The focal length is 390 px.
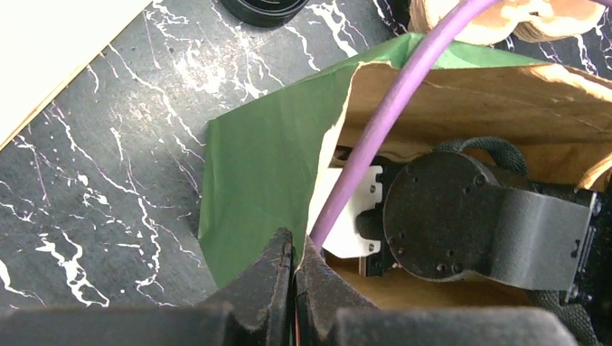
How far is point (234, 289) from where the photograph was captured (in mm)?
85

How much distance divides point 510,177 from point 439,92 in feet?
0.175

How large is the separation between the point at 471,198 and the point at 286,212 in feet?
0.238

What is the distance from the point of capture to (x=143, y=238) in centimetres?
33.5

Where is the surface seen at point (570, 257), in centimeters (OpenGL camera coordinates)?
(10.8, -3.4, -15.9)

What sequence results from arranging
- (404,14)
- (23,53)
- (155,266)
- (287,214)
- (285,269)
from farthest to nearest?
(404,14)
(155,266)
(23,53)
(287,214)
(285,269)

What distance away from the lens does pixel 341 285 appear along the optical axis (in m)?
0.088

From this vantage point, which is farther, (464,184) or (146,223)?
(146,223)

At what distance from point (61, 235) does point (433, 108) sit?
301 mm

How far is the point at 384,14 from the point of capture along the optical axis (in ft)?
1.298

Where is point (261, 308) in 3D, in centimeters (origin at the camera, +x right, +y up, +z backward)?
(-0.8, -2.6, -7.3)

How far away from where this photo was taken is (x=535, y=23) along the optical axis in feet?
1.235

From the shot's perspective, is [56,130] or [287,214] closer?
[287,214]

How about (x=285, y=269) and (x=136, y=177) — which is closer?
(x=285, y=269)

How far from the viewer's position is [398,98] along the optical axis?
0.402 feet

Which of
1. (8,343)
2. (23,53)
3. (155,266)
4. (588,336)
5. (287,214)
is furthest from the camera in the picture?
(155,266)

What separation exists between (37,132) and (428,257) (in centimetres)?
30.4

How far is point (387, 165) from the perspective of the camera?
269 millimetres

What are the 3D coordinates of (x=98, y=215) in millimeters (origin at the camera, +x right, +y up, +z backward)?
(-174, -36, -321)

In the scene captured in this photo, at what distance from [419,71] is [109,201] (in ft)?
0.948

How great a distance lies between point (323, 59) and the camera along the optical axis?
14.86 inches

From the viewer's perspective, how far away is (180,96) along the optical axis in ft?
1.103

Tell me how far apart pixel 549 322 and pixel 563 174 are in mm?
198
